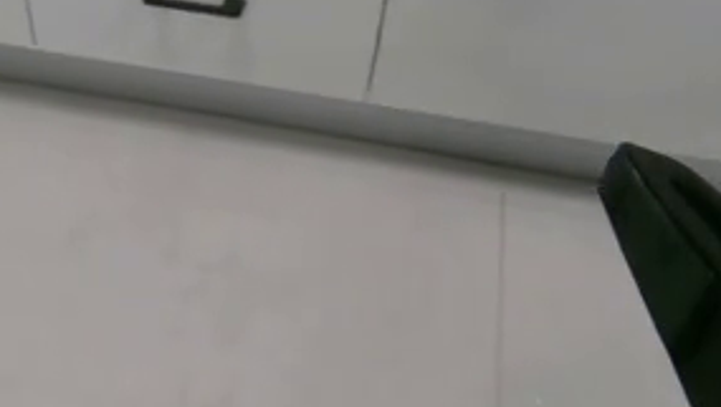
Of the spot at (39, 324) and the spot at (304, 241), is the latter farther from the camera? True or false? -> True.
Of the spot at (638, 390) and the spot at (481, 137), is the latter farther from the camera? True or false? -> True.
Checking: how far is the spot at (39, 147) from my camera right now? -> 88.5 centimeters.
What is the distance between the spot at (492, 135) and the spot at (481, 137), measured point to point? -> 1.2 centimeters.
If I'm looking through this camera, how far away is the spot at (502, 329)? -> 83.6 centimeters.
